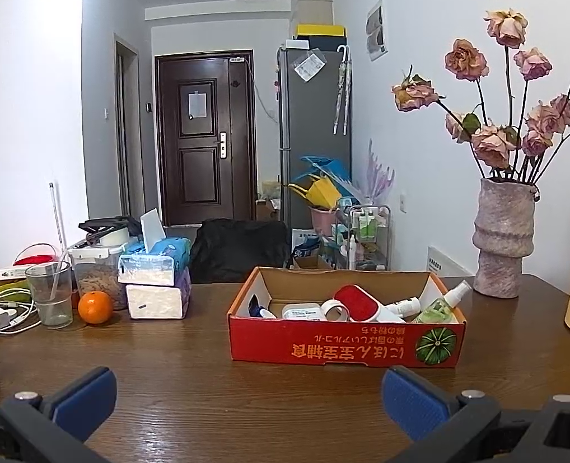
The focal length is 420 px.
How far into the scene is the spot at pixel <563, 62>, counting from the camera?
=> 831 mm.
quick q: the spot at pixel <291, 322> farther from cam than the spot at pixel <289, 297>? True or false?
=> False.
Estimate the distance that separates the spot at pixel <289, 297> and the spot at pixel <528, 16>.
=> 1030 mm.
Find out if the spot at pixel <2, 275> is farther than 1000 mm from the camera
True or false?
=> False.
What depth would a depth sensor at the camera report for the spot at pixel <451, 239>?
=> 1615 mm.
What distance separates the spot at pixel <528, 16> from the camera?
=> 931 mm.
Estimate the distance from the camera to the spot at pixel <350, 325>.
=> 538 mm.
